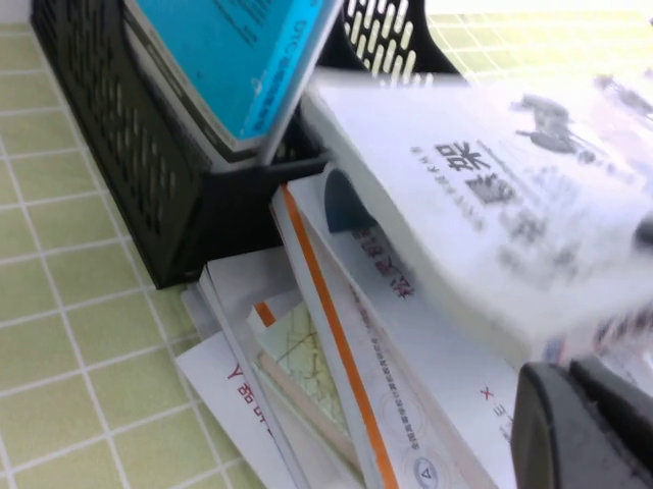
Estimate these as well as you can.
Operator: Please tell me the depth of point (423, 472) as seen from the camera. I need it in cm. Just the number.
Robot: 26.1
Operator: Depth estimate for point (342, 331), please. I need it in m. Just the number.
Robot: 0.281
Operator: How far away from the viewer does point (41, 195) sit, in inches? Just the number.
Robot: 14.1
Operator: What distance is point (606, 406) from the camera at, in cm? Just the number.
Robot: 9.4
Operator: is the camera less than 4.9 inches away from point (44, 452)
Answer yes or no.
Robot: No
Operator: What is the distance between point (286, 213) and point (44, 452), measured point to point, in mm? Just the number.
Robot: 159
